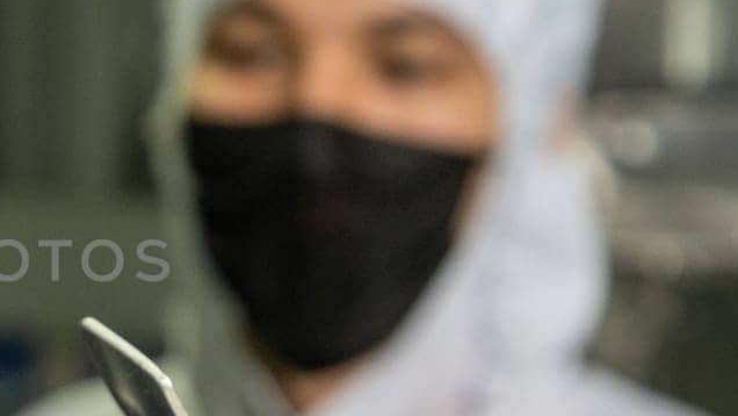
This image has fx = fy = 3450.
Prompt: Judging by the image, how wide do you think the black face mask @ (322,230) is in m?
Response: About 0.13 m across.

